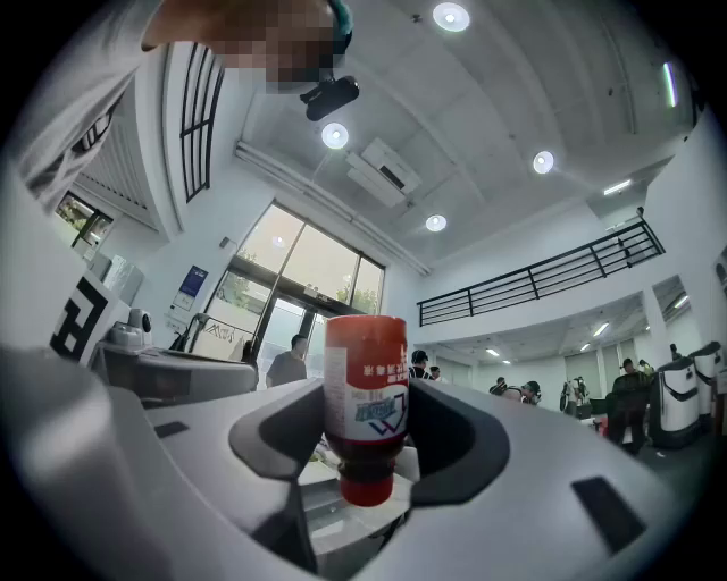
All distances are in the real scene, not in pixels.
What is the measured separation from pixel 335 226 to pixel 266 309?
2.550 meters

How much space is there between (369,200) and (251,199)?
3032 mm

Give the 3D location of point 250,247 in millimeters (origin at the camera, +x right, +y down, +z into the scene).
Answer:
(-2304, -900, 2966)

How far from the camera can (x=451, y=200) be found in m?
4.273

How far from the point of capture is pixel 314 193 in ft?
11.520

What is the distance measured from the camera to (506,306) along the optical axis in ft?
10.097

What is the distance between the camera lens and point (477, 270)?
401.2 cm

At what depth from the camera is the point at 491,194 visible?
384.3 centimetres

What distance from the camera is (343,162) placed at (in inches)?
141.34

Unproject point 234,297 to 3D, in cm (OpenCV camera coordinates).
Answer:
(-233.8, 8.4, 259.9)

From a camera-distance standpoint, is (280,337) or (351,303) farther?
(351,303)

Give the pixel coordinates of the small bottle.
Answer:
(366,392)

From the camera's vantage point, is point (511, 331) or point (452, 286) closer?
point (511, 331)

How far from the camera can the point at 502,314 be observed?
10.112 ft

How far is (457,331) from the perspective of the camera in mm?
3823

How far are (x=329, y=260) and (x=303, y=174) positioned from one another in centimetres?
228.3

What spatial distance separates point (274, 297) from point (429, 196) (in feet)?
15.472
